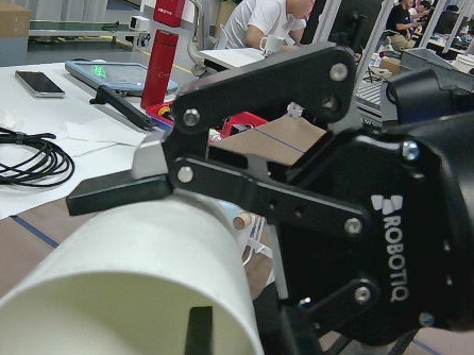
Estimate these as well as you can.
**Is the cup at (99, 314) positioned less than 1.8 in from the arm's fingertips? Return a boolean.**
False

